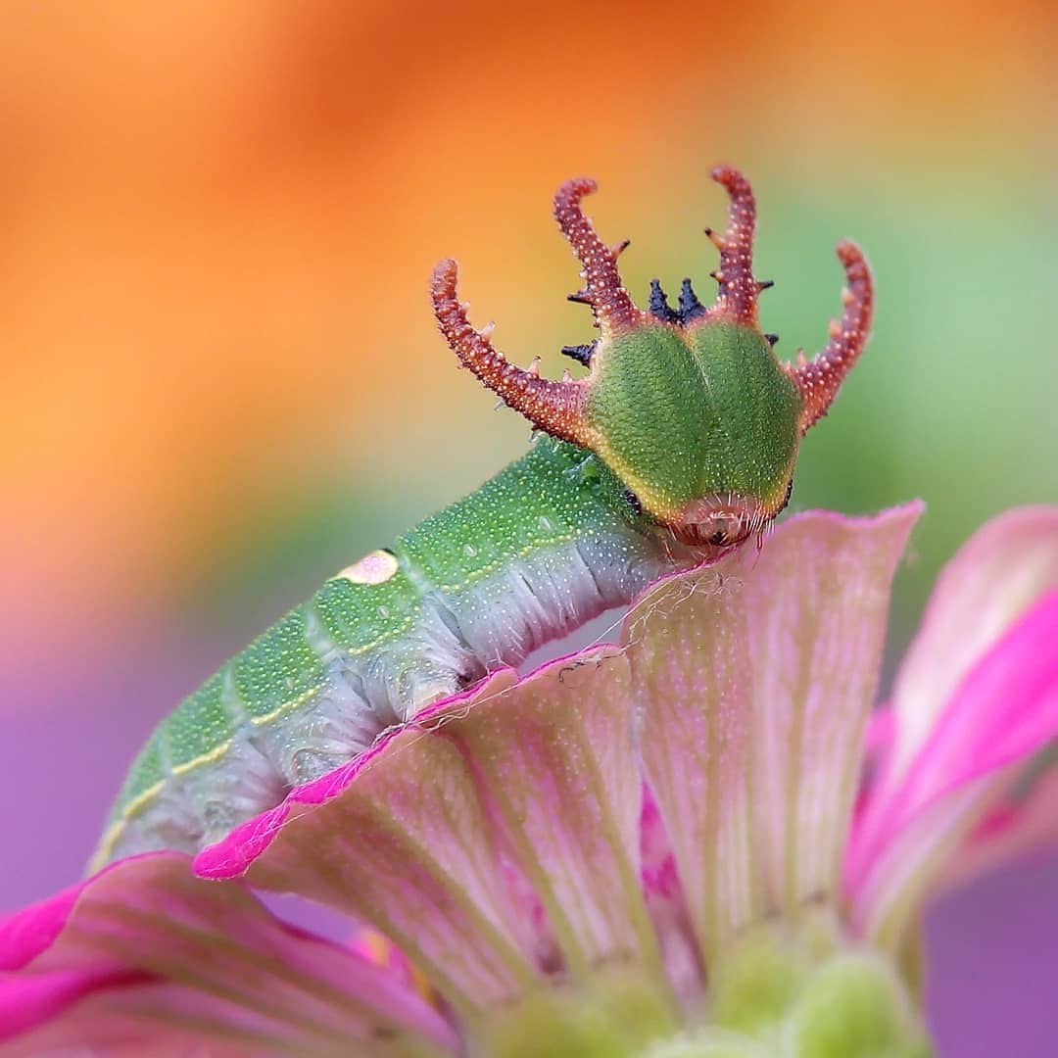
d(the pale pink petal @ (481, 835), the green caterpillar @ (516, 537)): 8 millimeters
